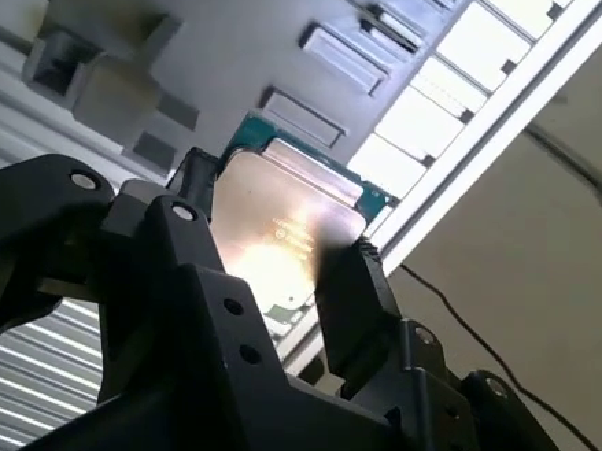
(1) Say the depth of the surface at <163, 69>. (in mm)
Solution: 344
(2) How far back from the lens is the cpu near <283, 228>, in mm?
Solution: 144
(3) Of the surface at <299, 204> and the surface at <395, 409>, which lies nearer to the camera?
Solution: surface at <395, 409>
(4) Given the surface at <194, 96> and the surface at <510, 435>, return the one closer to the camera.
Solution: surface at <510, 435>
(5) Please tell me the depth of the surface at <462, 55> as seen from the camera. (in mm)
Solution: 363
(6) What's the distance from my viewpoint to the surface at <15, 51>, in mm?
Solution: 337
